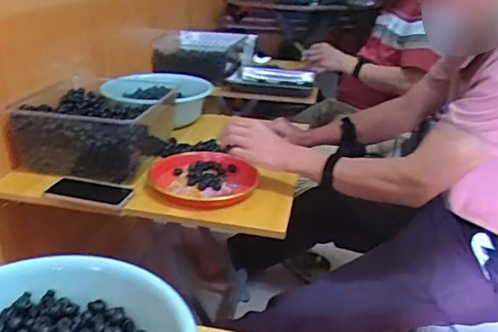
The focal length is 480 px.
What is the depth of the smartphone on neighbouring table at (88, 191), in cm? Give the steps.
Edges: (50, 186), (128, 200)
True size ≈ 15.2 cm
Size in the image = sqrt((128 - 50)^2 + (200 - 186)^2) = 79 px
Distance from the camera = focal length * true size / size in the image = 480 * 15.2 / 79 = 92.4 cm
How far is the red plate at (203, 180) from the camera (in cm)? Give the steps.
Edges: (148, 180), (258, 180)
True size ≈ 21.8 cm
Size in the image = 258 - 148 = 110 px
Distance from the camera = focal length * true size / size in the image = 480 * 21.8 / 110 = 95.1 cm
